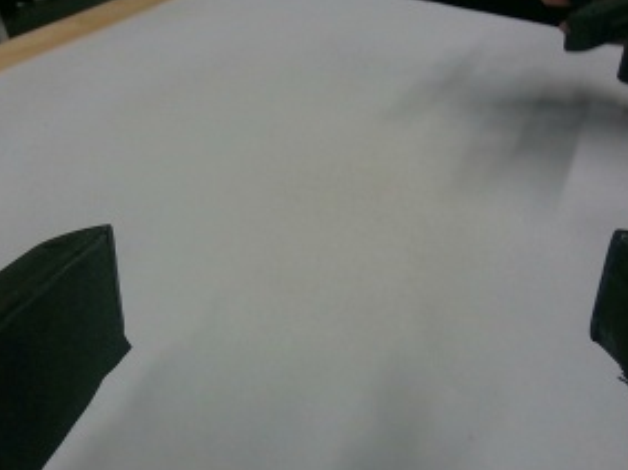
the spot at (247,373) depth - 21.8 centimeters
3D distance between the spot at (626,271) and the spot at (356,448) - 14.6 centimeters
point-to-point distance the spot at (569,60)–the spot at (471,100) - 14.3 centimeters
